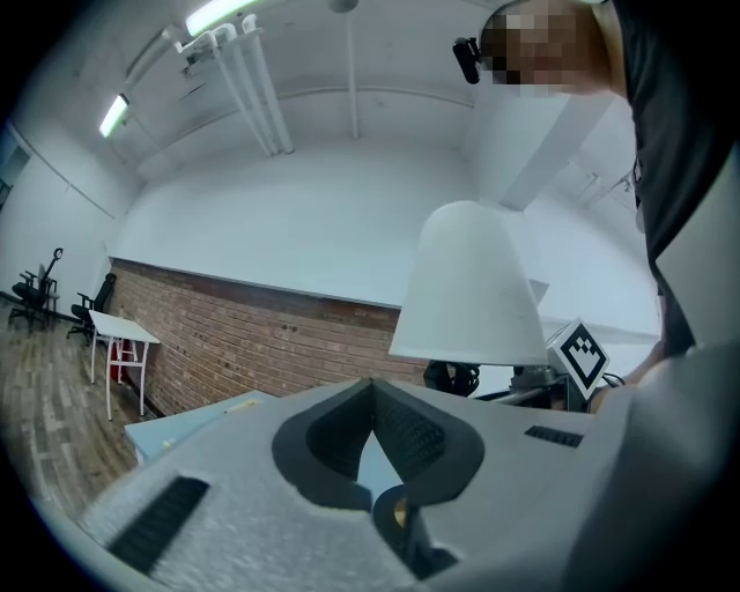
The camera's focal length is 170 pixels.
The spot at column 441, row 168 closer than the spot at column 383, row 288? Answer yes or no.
no
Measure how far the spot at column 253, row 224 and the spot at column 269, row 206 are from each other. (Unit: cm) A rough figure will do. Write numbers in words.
twenty centimetres
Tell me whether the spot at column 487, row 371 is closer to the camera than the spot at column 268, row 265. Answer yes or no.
yes
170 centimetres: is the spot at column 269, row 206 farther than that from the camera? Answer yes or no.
no
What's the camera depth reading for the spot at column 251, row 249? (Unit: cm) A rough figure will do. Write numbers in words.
one hundred seven centimetres
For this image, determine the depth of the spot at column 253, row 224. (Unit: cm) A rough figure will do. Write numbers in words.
one hundred thirteen centimetres
